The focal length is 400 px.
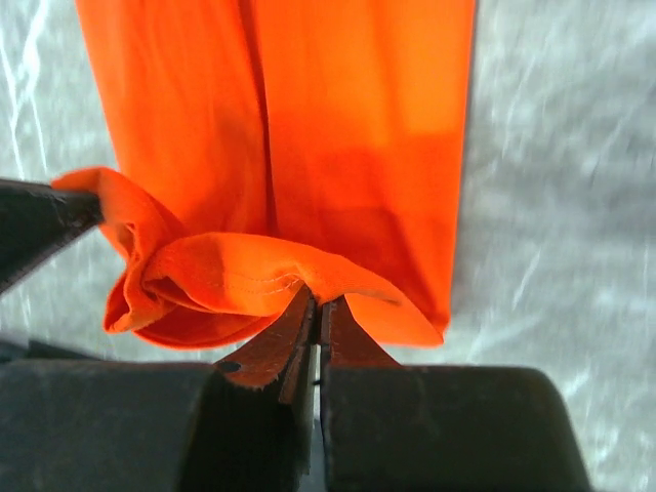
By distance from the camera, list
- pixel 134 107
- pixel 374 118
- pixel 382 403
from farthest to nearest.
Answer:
pixel 134 107 > pixel 374 118 > pixel 382 403

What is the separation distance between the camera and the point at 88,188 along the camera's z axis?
0.171m

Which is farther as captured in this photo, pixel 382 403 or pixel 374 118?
pixel 374 118

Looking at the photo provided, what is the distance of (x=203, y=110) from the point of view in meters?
0.219

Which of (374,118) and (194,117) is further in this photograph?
(194,117)

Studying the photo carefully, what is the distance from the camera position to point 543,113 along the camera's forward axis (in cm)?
16.6

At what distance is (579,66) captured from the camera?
0.508 feet

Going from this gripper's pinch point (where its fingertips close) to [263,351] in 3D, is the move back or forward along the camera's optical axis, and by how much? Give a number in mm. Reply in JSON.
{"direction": "back", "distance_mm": 64}

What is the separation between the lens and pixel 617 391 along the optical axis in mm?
204

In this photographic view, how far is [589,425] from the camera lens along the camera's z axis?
21.8 cm

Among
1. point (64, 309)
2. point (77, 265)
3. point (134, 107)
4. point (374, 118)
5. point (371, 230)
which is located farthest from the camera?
point (64, 309)

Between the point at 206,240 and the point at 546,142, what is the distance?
0.148 metres

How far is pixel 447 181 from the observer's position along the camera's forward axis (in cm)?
18.9

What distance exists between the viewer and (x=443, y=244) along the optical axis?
0.655ft

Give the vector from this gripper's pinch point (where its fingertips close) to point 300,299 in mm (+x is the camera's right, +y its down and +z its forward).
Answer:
(-6, -1, -25)

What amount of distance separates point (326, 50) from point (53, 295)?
35.5cm

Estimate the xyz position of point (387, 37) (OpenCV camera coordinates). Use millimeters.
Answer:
(22, -88, 171)

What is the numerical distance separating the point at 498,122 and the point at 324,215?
0.095 m

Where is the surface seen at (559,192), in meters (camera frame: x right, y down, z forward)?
(0.098, -0.023, 0.176)

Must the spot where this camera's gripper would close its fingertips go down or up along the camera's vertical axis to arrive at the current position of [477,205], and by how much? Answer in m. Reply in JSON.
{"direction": "up", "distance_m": 0.037}

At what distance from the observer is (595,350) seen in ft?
0.655

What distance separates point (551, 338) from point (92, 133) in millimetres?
308

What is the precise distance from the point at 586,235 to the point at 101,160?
29.6cm

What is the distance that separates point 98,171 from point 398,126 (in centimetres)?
13.3

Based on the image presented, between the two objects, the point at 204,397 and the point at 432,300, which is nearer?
the point at 204,397

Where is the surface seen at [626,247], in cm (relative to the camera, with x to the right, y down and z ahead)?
(12.8, 0.2, 17.5)

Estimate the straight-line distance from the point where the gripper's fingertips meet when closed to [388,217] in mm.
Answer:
70
